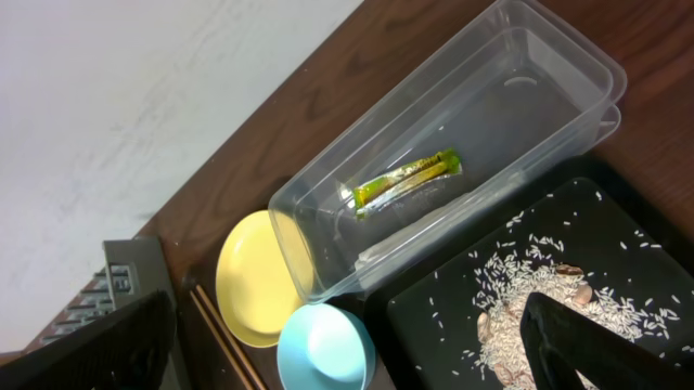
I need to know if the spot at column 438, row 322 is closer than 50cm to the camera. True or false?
true
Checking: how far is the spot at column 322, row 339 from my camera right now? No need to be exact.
43cm
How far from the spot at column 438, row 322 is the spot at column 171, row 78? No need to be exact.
47cm
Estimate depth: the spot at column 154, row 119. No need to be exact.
53cm
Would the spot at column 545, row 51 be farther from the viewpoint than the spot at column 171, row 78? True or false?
false
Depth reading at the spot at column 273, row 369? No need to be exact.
47cm
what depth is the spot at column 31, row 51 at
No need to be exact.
40cm
